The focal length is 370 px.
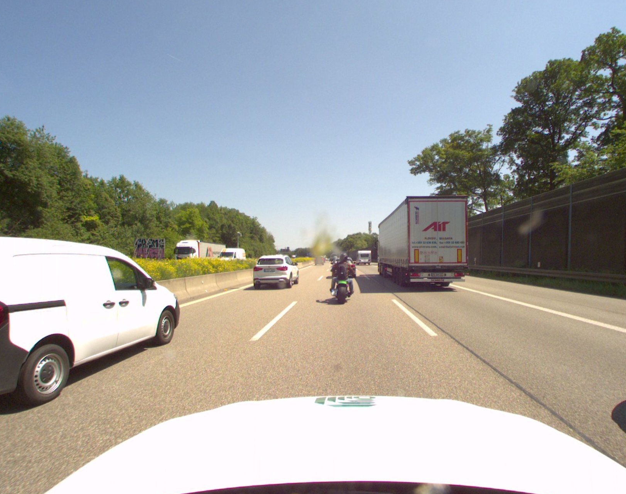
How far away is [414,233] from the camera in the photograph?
15276mm

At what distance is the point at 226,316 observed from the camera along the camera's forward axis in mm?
10005

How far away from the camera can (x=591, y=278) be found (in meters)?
14.3

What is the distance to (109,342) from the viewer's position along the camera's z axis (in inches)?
208

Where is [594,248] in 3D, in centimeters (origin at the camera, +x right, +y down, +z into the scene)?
(1295, 8, 1618)

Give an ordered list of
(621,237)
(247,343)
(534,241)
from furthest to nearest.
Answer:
(534,241) → (621,237) → (247,343)

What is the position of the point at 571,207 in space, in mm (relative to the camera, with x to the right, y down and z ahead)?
(13249, -2011, 18178)

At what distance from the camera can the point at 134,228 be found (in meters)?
67.2

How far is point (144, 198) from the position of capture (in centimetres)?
7691

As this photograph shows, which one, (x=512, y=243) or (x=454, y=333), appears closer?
(x=454, y=333)

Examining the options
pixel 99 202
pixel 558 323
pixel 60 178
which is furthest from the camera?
pixel 99 202

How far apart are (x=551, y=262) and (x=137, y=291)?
20.9 m

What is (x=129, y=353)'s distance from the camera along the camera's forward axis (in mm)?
5966

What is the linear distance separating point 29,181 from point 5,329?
45.6 metres

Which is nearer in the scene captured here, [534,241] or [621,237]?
[621,237]

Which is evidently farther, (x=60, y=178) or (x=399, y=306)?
(x=60, y=178)

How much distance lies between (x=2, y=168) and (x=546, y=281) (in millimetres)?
50170

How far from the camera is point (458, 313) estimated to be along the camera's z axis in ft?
31.0

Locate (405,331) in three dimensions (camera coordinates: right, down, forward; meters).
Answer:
(1.89, 1.67, 7.32)

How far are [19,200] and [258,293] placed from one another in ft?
129

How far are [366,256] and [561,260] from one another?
4680cm

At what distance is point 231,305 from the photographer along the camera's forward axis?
12.2 meters

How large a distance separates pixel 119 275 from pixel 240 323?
3.57 meters
